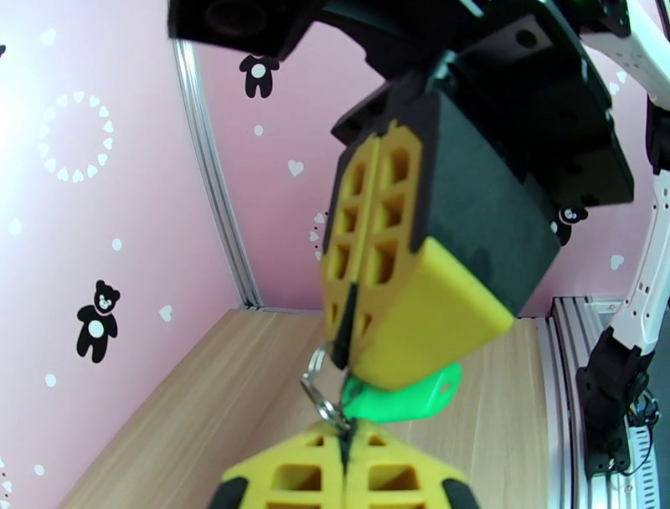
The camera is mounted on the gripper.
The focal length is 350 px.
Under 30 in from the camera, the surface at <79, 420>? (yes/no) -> yes
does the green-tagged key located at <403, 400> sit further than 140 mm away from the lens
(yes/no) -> no
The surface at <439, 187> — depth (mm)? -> 64 mm.
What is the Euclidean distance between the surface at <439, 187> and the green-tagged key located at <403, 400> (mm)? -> 58 mm
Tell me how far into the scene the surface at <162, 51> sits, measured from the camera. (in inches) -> Depth: 24.0 in.
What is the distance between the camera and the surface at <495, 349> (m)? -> Roughly 0.541 m from the viewpoint.
